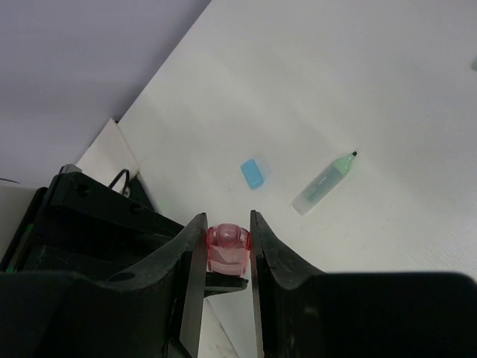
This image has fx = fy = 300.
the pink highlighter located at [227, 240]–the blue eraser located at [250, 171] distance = 29.7 cm
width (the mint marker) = 2.3 cm
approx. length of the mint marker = 10.4 cm
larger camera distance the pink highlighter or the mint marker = the mint marker
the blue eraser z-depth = 43.9 cm
